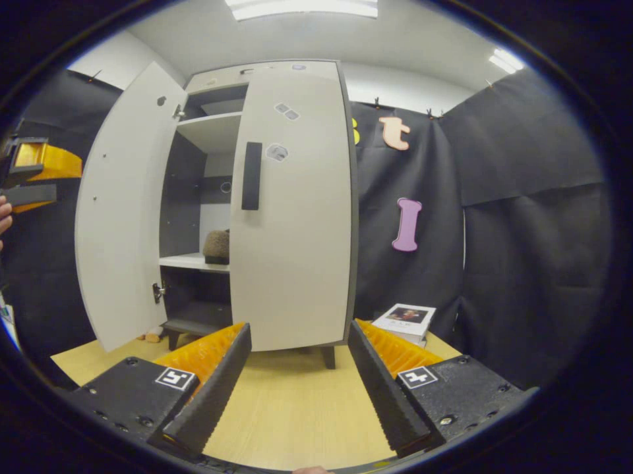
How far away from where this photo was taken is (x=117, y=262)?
0.29 m

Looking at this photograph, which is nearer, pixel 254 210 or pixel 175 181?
pixel 254 210

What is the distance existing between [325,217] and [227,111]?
2.101ft

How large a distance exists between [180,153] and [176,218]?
9.46 inches

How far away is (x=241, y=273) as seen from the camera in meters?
0.39

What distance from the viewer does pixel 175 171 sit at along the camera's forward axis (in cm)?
50.9

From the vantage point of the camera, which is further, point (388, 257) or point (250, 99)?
point (388, 257)

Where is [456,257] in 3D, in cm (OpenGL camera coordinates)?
(79.4, -12.0, -99.3)

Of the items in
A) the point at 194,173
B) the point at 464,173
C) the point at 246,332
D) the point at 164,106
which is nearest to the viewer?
the point at 246,332

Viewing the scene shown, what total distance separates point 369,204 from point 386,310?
2.117 ft

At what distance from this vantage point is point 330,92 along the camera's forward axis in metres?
0.45

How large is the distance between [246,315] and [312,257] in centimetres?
19.7

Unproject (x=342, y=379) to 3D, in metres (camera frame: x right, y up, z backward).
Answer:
(0.077, -0.400, -0.410)

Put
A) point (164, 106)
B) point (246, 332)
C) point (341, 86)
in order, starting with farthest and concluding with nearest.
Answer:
1. point (341, 86)
2. point (164, 106)
3. point (246, 332)

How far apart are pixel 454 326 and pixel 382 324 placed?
794mm

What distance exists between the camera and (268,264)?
41.4cm

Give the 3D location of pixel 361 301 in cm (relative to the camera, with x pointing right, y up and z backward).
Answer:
(24.0, -38.3, -104.8)

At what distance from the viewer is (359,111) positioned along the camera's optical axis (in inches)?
41.81

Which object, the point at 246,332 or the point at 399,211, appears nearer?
the point at 246,332

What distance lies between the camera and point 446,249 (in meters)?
1.00

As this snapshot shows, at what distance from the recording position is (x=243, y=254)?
0.40 meters

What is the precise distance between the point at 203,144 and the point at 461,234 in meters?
1.32

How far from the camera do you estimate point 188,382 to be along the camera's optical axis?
0.05 meters
